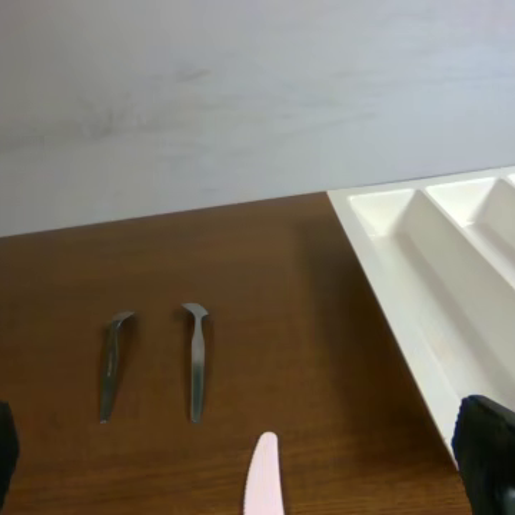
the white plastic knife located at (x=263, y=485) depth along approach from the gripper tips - 11.1 cm
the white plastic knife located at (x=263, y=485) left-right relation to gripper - Right
